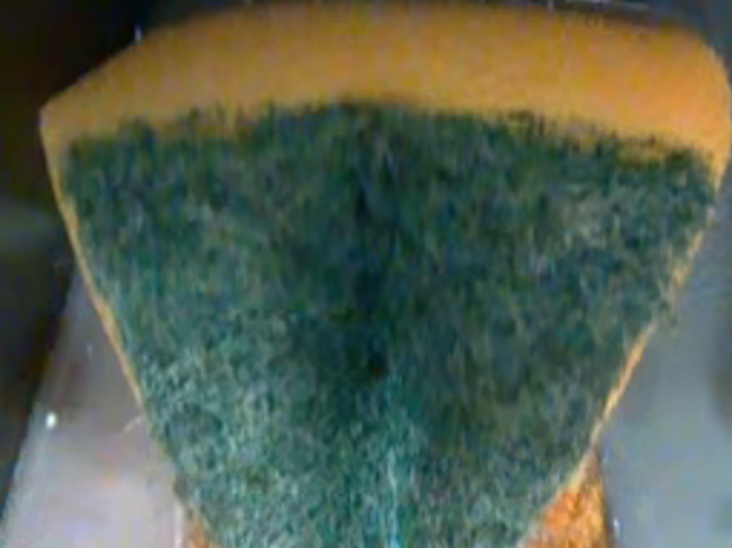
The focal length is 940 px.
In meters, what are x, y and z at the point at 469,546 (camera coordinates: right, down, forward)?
(0.009, 0.023, 0.078)

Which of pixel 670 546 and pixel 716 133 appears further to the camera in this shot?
pixel 670 546

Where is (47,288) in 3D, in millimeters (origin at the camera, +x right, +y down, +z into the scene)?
(-32, 1, 93)

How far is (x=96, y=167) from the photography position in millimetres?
67

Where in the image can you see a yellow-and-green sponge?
(388, 360)

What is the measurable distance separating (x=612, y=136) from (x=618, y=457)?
2.36 inches

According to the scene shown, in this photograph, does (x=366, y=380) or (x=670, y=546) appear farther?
(x=670, y=546)

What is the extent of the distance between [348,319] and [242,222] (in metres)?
0.011

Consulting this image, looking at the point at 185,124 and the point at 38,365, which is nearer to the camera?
the point at 185,124

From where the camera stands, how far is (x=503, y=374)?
2.75 inches

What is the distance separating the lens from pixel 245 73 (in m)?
0.066

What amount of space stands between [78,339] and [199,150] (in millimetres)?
47

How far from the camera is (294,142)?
2.51 inches

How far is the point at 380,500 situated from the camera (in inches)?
2.97

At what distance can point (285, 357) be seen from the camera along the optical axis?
0.231 feet

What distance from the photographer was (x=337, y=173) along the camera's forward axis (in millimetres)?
64

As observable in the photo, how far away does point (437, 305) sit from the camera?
0.223 feet

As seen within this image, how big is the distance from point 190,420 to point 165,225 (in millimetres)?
17
